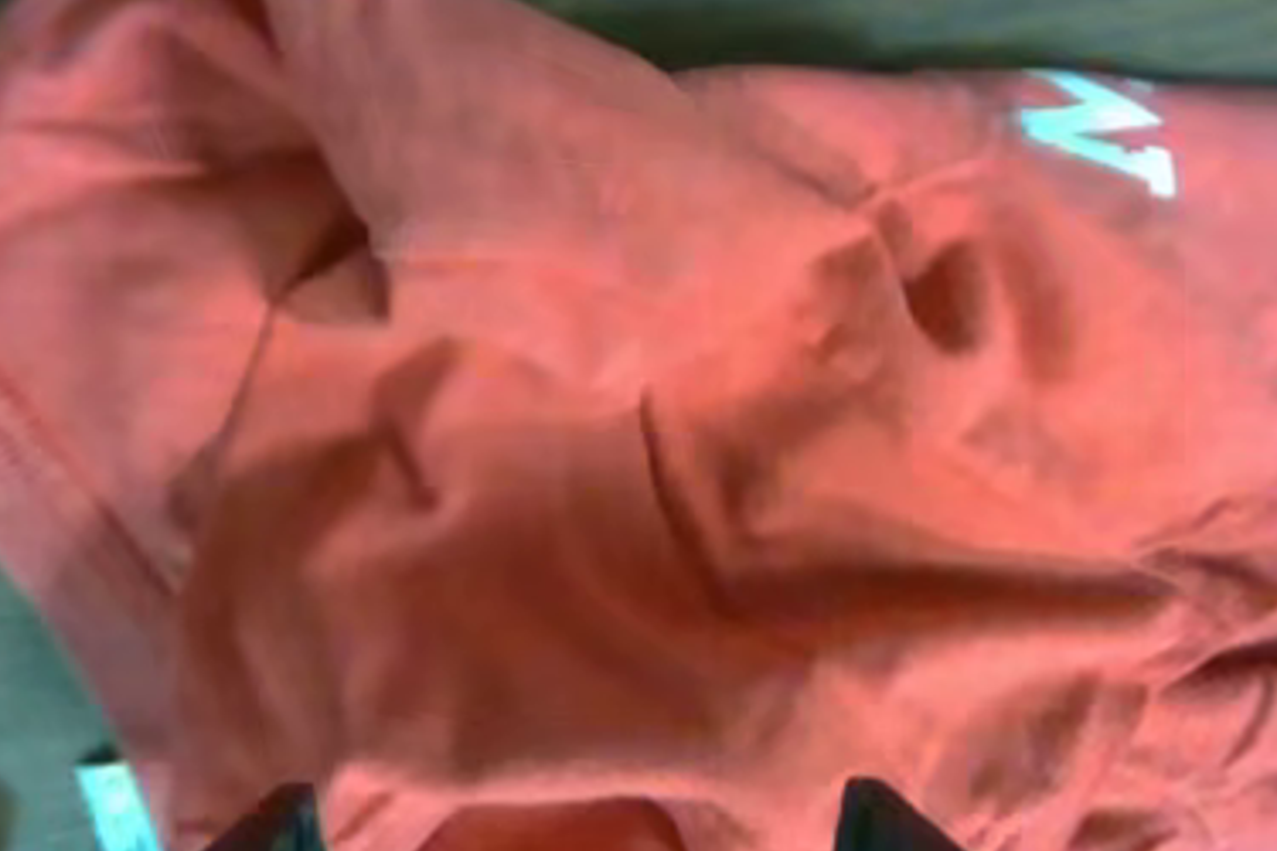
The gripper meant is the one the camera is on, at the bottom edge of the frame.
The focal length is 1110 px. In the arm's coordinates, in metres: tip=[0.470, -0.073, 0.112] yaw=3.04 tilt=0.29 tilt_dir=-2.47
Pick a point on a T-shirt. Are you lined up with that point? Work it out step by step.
T-shirt: pixel (604, 444)
Going straight down, the gripper lands at: (460, 496)
Error right in the image ~ 0.026 m
Error up in the image ~ 0.007 m
Image right, in the arm's axes = (cos(yaw), sin(yaw)) = (cos(3.04), sin(3.04)) = (-0.995, 0.101)
Image up, in the arm's axes = (-sin(yaw), cos(yaw)) = (-0.101, -0.995)
Move = error right * image right + error up * image up = 0.026 * (-0.995, 0.101) + 0.007 * (-0.101, -0.995) = (-0.027, -0.004) m
Goal = tip + move = (0.470, -0.073) + (-0.027, -0.004) = (0.443, -0.077) m
Distance to move = sqrt((-0.027)**2 + (-0.004)**2) = 0.027 m
Lined up (within 0.02 m)? 0.027 >= 0.02, so no
